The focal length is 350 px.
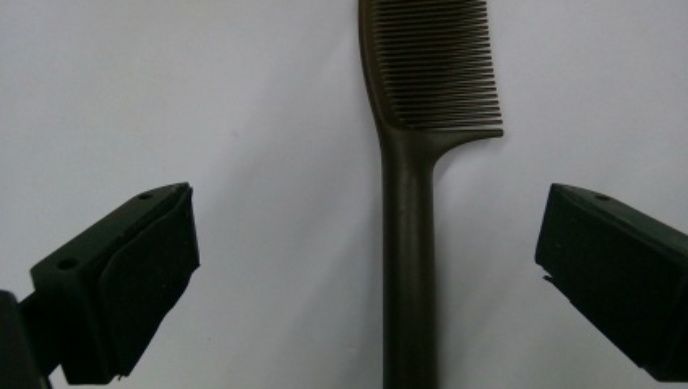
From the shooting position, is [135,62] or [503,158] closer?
[503,158]

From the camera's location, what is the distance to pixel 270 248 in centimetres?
15.1

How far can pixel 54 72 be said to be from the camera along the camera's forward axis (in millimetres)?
190

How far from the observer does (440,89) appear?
0.451 feet

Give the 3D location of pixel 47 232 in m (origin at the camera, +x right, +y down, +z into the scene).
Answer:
(-0.151, 0.019, 0.178)

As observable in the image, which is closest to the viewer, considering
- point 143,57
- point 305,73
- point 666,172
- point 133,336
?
point 133,336

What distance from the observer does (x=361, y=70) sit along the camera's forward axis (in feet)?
0.50

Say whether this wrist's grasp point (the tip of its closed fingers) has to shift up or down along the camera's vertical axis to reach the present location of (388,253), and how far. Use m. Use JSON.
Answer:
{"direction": "down", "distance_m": 0.019}

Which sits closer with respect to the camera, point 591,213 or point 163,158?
point 591,213

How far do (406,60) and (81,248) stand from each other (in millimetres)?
123

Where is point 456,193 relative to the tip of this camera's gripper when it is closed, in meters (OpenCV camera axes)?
(0.034, -0.002, 0.025)

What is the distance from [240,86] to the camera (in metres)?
0.16

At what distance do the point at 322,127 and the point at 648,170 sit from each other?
4.81 inches

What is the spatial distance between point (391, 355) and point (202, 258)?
0.300ft

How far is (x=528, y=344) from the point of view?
125 millimetres

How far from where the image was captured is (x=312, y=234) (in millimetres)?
148

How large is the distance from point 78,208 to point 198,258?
126mm

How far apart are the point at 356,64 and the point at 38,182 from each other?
6.94 inches

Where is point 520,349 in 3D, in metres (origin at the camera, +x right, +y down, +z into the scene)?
(0.063, 0.056, 0.126)

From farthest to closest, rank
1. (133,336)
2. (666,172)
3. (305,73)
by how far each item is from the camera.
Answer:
(305,73) → (666,172) → (133,336)

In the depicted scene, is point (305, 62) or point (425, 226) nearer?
point (425, 226)

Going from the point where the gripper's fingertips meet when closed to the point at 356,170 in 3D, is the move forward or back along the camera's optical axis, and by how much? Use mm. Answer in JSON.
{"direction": "forward", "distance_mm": 35}

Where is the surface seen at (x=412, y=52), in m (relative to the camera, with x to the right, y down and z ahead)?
(0.027, -0.057, 0.140)

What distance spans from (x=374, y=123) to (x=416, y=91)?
0.02m

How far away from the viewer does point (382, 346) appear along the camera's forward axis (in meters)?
0.14

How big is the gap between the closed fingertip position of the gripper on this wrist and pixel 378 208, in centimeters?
3.2

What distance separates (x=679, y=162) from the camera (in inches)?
4.79
